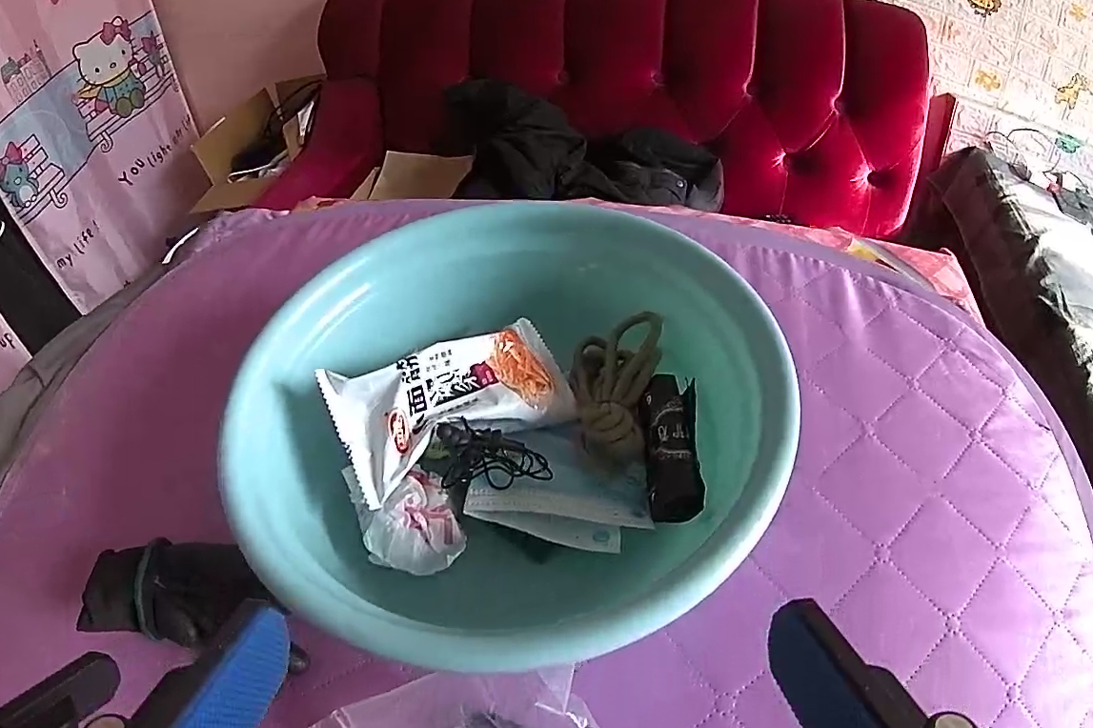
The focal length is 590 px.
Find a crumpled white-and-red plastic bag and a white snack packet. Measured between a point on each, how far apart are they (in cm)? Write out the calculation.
Crumpled white-and-red plastic bag: pixel (415, 528), depth ≈ 27.0 cm
White snack packet: pixel (449, 394), depth ≈ 30.0 cm
Gap in the image plane ≈ 6.6 cm
Depth gap = 30.0 − 27.0 = 3.0 cm
Distance = √(gap in the image plane² + depth gap²) = √(6.6² + 3.0²) = 7.2 cm
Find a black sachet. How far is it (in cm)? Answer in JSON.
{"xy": [675, 452], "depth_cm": 28.9}
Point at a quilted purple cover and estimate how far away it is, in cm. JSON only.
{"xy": [878, 537], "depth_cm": 28.0}
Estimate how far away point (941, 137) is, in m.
0.937
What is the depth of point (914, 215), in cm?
109.0
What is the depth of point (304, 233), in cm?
49.7
